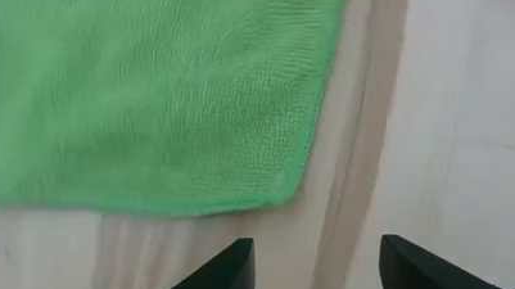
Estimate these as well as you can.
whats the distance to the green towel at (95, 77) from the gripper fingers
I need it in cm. 11.4 centimetres
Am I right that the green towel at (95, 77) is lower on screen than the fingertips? no
